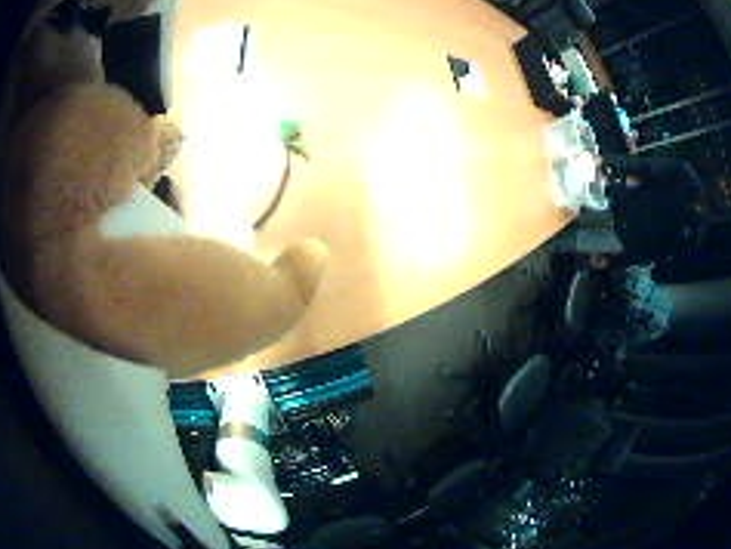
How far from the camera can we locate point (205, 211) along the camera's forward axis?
0.393 m

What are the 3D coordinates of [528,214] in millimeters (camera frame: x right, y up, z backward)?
(611, 194, -710)

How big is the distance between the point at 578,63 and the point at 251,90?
1663 millimetres

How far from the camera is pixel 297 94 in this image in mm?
407

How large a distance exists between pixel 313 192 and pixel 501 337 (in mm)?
1958

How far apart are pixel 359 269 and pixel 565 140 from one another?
1.027 metres

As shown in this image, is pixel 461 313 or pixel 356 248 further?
pixel 461 313

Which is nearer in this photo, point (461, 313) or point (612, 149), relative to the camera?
point (612, 149)

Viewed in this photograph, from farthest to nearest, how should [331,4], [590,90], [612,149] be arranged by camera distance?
1. [612,149]
2. [590,90]
3. [331,4]

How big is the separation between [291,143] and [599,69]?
3652 mm

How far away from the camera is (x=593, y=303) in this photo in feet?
5.059

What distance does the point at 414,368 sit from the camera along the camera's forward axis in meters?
1.515

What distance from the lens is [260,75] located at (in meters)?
0.371

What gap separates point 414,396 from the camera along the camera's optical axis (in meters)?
1.542

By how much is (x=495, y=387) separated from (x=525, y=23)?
3978mm

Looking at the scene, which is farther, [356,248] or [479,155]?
[479,155]

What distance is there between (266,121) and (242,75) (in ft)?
0.453

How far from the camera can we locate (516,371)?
3.842 feet

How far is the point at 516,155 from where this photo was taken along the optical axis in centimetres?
66.7

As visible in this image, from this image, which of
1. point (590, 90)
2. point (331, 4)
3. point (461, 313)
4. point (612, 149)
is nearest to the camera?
point (331, 4)

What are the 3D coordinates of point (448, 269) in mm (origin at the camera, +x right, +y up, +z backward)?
(218, 5, -595)

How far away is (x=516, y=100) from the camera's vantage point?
65.8 centimetres

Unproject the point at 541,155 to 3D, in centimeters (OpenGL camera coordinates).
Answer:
(77.7, 48.3, -73.5)
